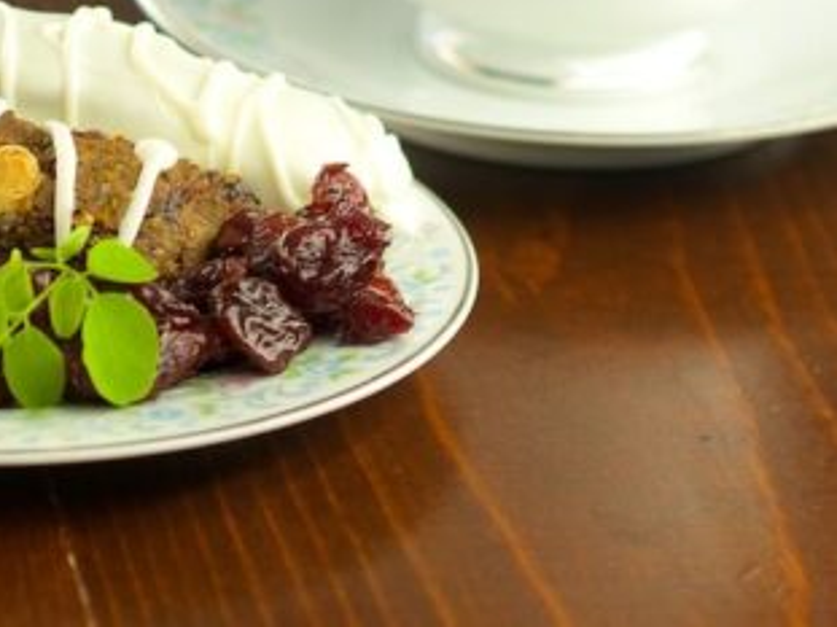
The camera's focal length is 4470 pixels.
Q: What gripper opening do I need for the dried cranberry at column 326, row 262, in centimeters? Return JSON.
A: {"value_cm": 1.2}
